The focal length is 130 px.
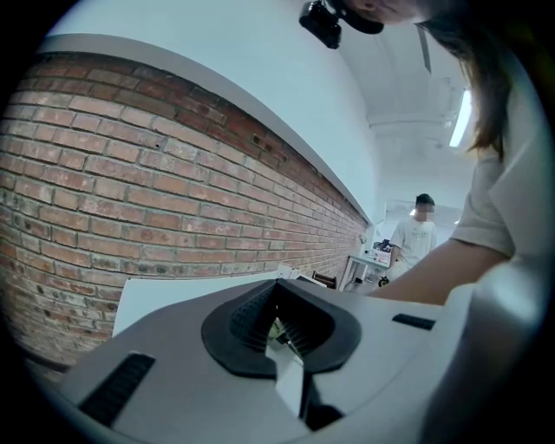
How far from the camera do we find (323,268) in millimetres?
1257

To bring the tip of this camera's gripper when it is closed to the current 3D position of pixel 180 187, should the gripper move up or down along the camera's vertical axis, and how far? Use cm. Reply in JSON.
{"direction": "up", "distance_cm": 15.7}

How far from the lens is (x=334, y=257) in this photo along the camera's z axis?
141.3 centimetres

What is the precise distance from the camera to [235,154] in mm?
474

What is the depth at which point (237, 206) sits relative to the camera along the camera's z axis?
52.0 centimetres

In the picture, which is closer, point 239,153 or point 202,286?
point 202,286

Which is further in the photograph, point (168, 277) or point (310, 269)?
point (310, 269)

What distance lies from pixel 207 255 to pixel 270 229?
0.326 meters

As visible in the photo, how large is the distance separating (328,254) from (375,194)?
1.935 m

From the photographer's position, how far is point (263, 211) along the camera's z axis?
616 millimetres

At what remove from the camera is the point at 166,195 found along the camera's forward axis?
340 millimetres

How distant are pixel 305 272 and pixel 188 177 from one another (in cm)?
99.5

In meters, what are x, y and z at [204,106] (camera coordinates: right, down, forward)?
(-0.260, -0.408, 0.346)

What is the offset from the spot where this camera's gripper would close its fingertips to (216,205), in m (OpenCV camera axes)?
(-0.233, -0.107, 0.351)

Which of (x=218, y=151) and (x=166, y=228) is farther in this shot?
(x=218, y=151)

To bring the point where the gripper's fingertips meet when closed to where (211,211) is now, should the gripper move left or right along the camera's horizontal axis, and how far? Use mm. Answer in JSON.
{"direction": "left", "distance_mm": 249}

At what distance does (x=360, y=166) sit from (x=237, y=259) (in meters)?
1.481

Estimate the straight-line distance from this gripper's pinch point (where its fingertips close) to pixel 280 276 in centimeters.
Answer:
42.1

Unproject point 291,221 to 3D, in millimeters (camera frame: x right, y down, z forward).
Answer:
(89, 12, 775)

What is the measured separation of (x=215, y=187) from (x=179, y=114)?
0.289 meters

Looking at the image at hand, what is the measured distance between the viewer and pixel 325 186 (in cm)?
100.0

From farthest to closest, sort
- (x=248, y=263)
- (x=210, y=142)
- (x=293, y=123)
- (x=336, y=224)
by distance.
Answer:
1. (x=336, y=224)
2. (x=248, y=263)
3. (x=293, y=123)
4. (x=210, y=142)

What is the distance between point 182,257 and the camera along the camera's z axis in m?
0.399

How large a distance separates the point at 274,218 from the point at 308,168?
0.412 metres

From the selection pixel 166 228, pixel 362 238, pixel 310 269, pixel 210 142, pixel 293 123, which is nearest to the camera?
pixel 166 228

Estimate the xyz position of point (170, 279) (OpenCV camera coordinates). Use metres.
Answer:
(-0.384, 0.218, 0.372)

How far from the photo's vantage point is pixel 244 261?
1.918 ft
